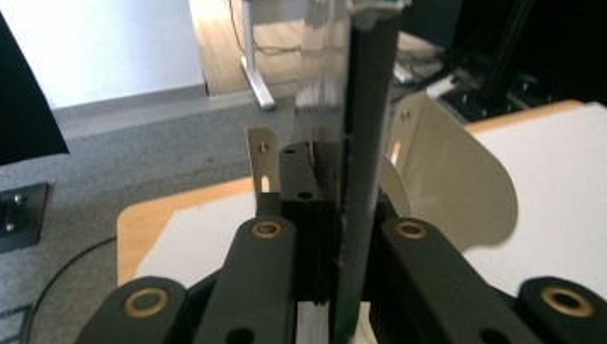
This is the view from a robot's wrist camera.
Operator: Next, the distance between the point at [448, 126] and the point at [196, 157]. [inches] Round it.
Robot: About 52 in apart.
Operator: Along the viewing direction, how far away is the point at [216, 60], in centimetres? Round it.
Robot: That's 213 cm.
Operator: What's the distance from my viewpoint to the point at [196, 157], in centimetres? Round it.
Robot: Maybe 151 cm.
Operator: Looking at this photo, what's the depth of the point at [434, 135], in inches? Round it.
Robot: About 13 in from the camera.
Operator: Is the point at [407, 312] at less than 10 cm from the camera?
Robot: Yes
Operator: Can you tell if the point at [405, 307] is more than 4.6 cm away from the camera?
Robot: Yes
